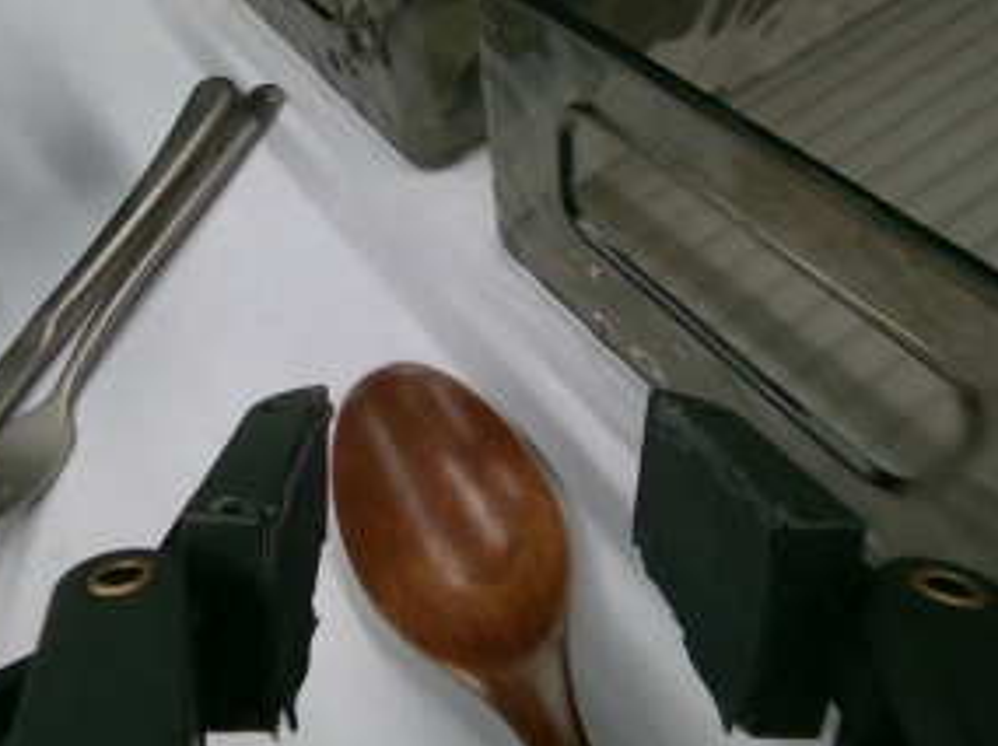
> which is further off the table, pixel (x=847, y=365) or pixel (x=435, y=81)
Pixel (x=435, y=81)
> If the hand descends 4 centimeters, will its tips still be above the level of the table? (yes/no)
Yes
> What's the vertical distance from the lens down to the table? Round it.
15 centimeters
